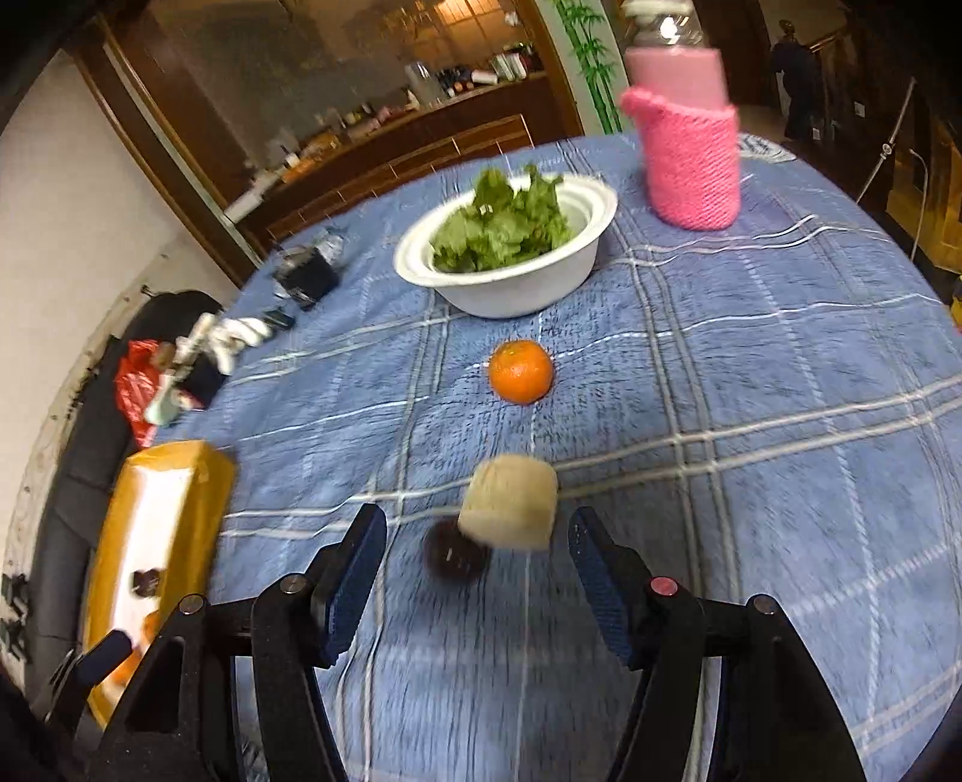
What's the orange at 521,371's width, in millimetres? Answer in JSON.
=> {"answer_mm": 34}
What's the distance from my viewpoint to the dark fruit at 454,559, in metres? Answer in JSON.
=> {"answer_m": 0.142}
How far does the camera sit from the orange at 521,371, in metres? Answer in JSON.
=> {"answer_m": 0.179}
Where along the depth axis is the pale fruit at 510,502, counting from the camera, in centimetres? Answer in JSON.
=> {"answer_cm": 13.5}
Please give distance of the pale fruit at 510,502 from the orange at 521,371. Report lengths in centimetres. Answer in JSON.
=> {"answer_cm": 7.0}
